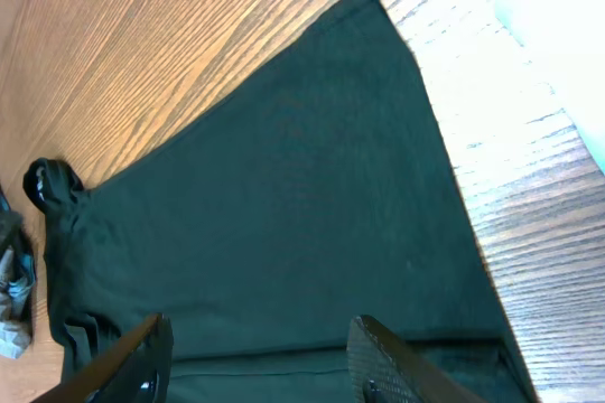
Distance from the fingertips to the black fabric at (280, 227): 187 mm.
